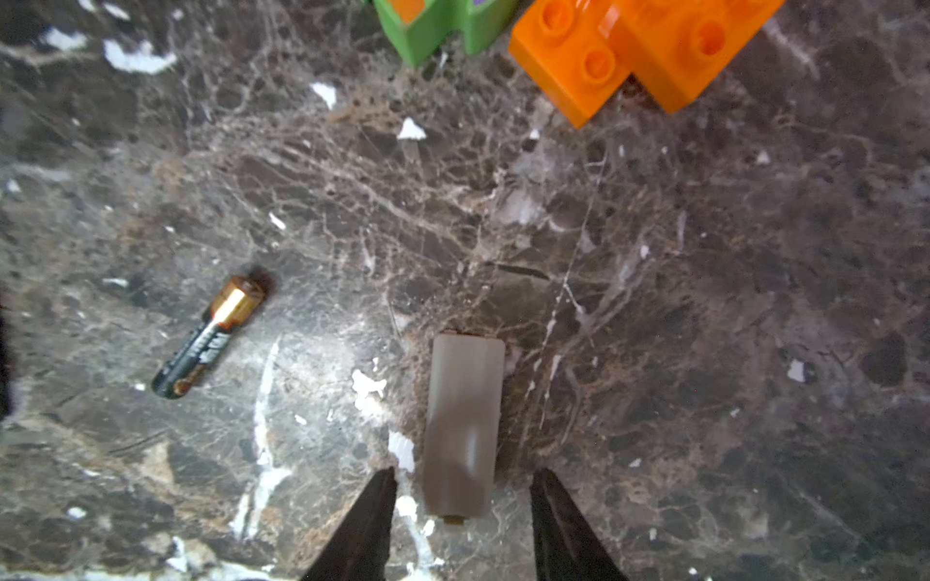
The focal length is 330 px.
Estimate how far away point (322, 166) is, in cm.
10.4
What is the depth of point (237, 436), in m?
0.114
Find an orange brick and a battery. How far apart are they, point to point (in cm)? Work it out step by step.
Orange brick: pixel (560, 47), depth ~ 8.9 cm
Battery: pixel (230, 309), depth ~ 10.0 cm
Offset in the image plane ~ 11.8 cm
Depth offset = 10.0 - 8.9 = 1.1 cm
Total distance = sqrt(offset in the image plane**2 + depth offset**2) = sqrt(11.8**2 + 1.1**2) = 11.9 cm
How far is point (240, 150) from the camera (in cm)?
10.3
